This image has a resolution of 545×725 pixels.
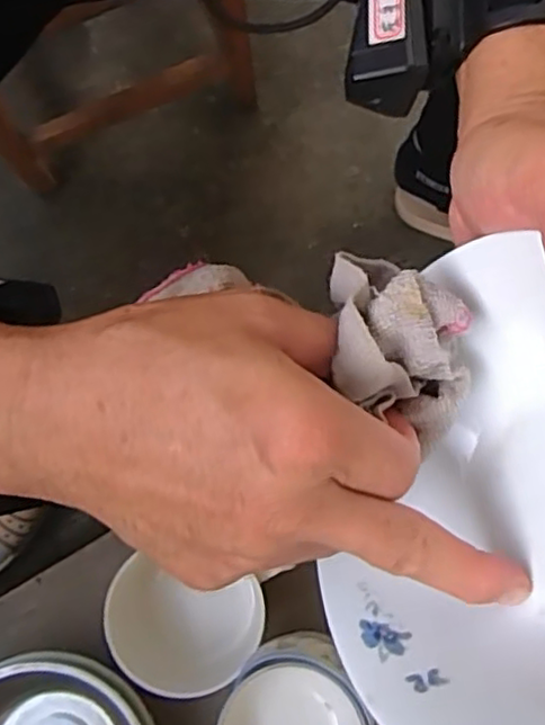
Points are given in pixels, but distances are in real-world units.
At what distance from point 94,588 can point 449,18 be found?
0.57 meters

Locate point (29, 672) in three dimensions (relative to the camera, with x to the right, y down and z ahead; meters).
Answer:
(-0.204, 0.261, 0.620)

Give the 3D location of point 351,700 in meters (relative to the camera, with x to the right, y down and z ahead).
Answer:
(0.059, 0.251, 0.540)

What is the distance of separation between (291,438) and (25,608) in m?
0.56

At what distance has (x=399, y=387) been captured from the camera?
27.2cm

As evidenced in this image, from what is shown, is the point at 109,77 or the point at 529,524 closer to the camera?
the point at 529,524

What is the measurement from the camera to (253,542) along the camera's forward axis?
0.767 feet

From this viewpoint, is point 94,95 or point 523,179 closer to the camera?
point 523,179

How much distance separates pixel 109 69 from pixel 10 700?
0.70 metres

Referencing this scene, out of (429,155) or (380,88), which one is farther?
(429,155)

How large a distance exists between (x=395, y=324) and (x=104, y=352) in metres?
0.10

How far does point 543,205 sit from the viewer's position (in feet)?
0.70

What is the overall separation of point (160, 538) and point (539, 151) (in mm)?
172

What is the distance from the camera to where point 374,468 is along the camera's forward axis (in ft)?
0.79

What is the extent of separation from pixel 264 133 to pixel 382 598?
2.214ft

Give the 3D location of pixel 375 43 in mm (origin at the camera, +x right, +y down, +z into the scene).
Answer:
(41, -128, 287)

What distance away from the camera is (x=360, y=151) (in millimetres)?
840

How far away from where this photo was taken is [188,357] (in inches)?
8.85

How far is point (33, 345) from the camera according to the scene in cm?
23.2

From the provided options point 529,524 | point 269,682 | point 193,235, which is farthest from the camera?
point 193,235

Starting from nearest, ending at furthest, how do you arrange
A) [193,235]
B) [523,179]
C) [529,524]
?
[523,179], [529,524], [193,235]

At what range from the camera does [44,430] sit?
0.752 feet

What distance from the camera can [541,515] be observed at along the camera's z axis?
10.78 inches
